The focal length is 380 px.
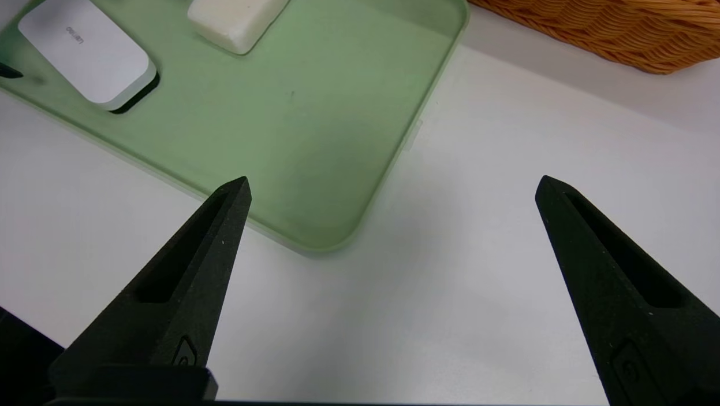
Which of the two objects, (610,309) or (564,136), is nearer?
(610,309)

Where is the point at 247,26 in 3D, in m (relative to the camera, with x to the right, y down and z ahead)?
(-0.095, -0.150, 0.319)

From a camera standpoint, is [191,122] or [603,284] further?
[191,122]

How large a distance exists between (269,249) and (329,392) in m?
0.111

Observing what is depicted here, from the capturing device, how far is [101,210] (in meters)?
0.303

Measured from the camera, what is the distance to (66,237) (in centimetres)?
29.8

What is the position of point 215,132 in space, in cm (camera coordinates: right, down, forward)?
(-12.2, -6.0, 31.8)

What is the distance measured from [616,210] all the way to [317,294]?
23.6cm

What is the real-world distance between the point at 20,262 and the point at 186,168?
14.7 centimetres

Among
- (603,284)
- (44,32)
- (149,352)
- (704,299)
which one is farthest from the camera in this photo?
(44,32)

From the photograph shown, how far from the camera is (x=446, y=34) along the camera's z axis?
13.21 inches

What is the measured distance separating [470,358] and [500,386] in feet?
0.085

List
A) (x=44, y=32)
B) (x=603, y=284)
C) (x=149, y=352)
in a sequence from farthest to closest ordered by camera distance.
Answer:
(x=44, y=32)
(x=603, y=284)
(x=149, y=352)

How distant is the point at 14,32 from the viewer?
357 mm

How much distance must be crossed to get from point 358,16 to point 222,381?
32.4cm

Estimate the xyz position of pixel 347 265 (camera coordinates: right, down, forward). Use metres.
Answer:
(-0.009, 0.047, 0.282)

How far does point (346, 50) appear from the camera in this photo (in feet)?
1.101

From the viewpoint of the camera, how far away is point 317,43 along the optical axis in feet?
1.112

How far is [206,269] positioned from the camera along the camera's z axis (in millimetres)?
85

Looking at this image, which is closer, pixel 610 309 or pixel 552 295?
pixel 610 309

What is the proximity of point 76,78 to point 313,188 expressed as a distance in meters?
0.215

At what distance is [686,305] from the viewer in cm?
7.3

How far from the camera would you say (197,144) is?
315 mm
